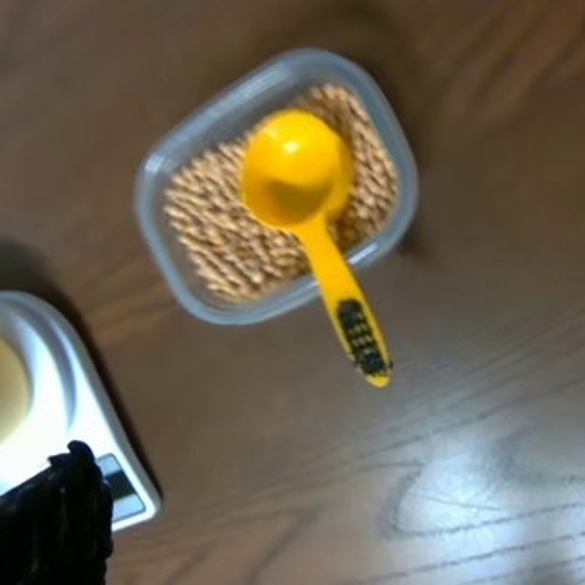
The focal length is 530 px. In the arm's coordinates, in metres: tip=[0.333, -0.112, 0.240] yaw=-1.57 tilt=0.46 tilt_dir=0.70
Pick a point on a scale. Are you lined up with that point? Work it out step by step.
Scale: at (70, 415)
Where the gripper would land: (471, 313)
Offset right in the picture ≈ -0.302 m
Offset up in the picture ≈ -0.091 m
Picture right, in the arm's axes = (cos(yaw), sin(yaw)) = (cos(-1.57), sin(-1.57)) = (0.001, -1.000)
Picture up, in the arm's axes = (-sin(yaw), cos(yaw)) = (1.000, 0.001)
Move = offset right · picture right + offset up · picture up = -0.302 · (0.001, -1.000) + (-0.091) · (1.000, 0.001) = (-0.091, 0.302) m
Target = tip + move = (0.333, -0.112) + (-0.091, 0.302) = (0.242, 0.190) m
Distance to move = √((-0.091)² + 0.302²) = 0.315 m
Lined up (within 0.02 m)? 0.315 ≥ 0.02, so no
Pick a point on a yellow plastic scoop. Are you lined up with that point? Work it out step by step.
Yellow plastic scoop: at (298, 164)
Where the gripper would land: (471, 313)
Offset right in the picture ≈ -0.095 m
Offset up in the picture ≈ 0.088 m
Picture right, in the arm's axes = (cos(yaw), sin(yaw)) = (cos(-1.57), sin(-1.57)) = (0.001, -1.000)
Picture up, in the arm's axes = (-sin(yaw), cos(yaw)) = (1.000, 0.001)
Move = offset right · picture right + offset up · picture up = -0.095 · (0.001, -1.000) + 0.088 · (1.000, 0.001) = (0.088, 0.095) m
Target = tip + move = (0.333, -0.112) + (0.088, 0.095) = (0.421, -0.017) m
Distance to move = √(0.088² + 0.095²) = 0.129 m
Lined up (within 0.02 m)? 0.129 ≥ 0.02, so no
